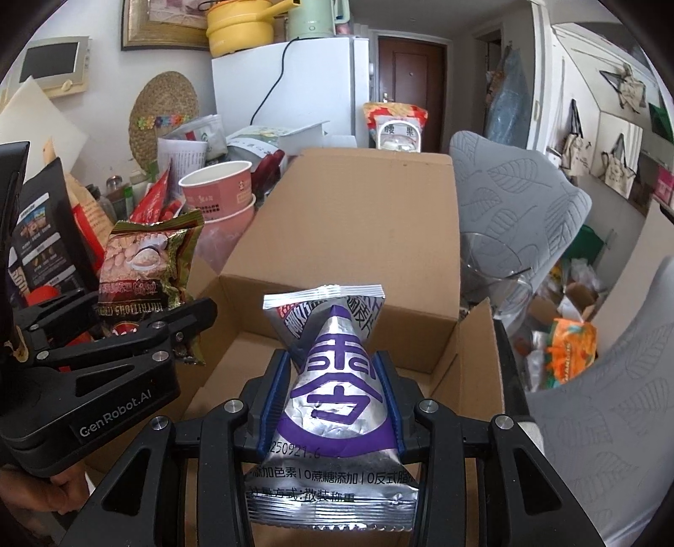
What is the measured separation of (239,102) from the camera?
0.640 m

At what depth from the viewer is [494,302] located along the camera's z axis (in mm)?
229

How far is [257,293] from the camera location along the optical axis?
247 millimetres

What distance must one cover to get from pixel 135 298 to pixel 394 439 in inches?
5.50

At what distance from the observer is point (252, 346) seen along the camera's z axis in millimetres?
280

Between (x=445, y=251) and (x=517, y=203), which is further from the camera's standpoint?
(x=517, y=203)

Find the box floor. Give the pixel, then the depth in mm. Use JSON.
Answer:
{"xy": [228, 374], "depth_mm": 253}

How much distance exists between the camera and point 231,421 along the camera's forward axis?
0.069 meters

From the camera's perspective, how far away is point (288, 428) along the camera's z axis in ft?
0.231

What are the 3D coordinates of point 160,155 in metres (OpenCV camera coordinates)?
(-0.308, -0.237, 0.347)

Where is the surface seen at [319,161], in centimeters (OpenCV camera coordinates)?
(-1.8, -17.8, 33.5)

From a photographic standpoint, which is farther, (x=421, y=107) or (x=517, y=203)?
(x=421, y=107)

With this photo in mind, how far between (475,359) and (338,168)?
0.280 meters

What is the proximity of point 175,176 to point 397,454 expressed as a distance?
1.479 ft

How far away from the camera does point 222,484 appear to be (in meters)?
0.044

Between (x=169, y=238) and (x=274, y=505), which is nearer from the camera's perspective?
(x=274, y=505)

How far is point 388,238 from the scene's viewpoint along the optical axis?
0.245m

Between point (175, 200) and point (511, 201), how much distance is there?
0.571 m
